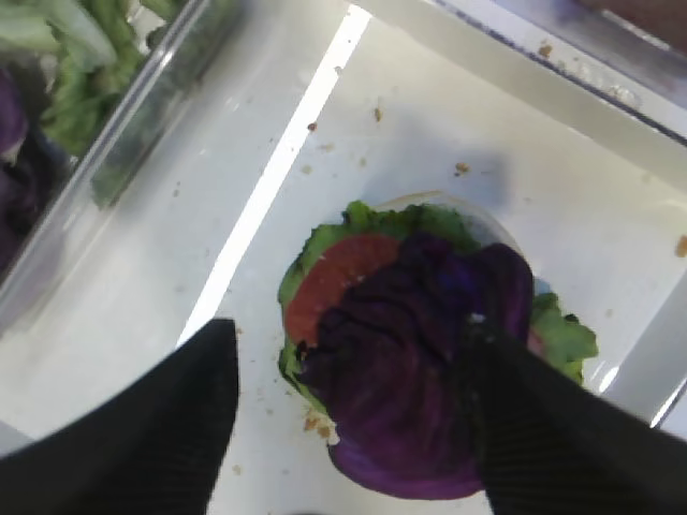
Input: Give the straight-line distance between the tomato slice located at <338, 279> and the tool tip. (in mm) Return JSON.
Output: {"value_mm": 71}
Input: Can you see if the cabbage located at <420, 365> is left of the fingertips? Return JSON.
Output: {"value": false}
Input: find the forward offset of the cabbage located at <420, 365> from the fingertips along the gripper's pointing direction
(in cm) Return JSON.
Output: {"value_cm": 3.1}
